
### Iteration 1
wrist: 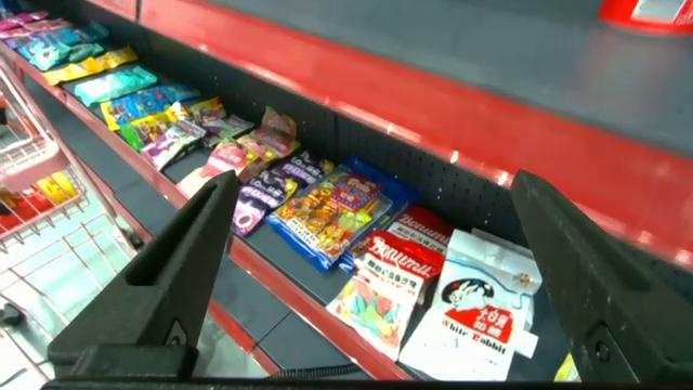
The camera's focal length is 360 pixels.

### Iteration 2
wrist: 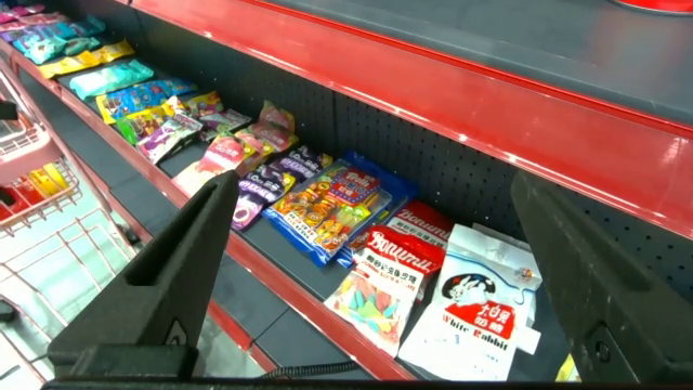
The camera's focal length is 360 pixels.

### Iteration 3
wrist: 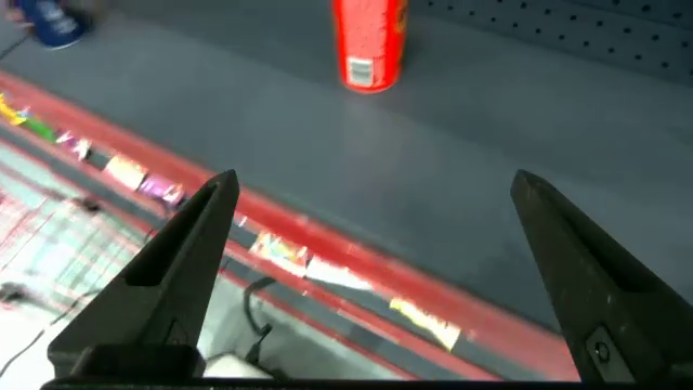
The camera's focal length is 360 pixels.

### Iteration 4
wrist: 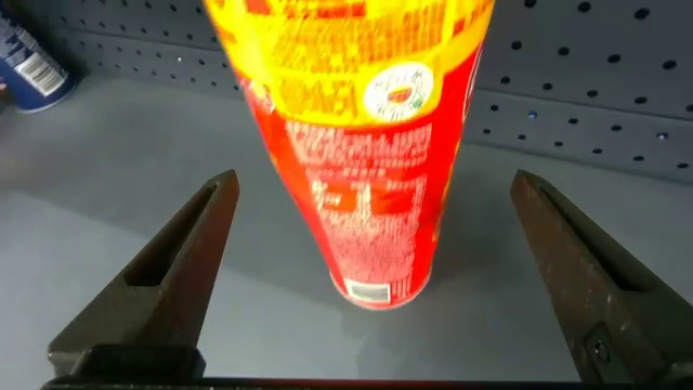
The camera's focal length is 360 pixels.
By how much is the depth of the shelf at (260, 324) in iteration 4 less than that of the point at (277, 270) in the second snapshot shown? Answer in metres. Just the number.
0.349
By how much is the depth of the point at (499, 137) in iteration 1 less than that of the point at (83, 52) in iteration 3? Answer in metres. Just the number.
0.236
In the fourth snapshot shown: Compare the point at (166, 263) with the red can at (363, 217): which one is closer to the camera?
point at (166, 263)
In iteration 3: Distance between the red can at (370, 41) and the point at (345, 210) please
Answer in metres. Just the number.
0.149
